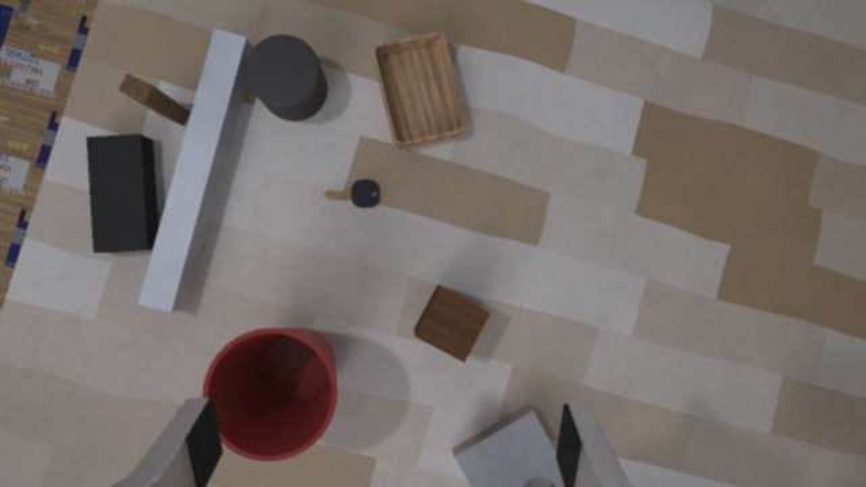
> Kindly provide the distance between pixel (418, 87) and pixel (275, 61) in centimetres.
10.3 centimetres
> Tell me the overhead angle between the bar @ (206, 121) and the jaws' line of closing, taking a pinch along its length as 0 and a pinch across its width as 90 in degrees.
77 deg
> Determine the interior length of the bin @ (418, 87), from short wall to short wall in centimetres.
7.1 centimetres
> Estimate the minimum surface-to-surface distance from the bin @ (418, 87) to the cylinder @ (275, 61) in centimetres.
3.7 centimetres
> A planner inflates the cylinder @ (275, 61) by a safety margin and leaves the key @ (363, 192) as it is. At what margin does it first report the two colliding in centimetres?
5.5 centimetres
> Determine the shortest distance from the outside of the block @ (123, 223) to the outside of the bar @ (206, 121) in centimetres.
0.6 centimetres
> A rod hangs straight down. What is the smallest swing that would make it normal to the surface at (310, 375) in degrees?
0 deg
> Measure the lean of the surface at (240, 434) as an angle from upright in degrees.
8 deg
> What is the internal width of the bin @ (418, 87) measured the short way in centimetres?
5.0 centimetres
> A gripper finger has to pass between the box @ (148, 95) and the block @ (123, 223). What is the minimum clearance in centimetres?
1.8 centimetres
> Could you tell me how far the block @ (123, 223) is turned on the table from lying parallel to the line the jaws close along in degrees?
84 deg
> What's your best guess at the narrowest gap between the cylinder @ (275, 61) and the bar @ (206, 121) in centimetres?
1.0 centimetres
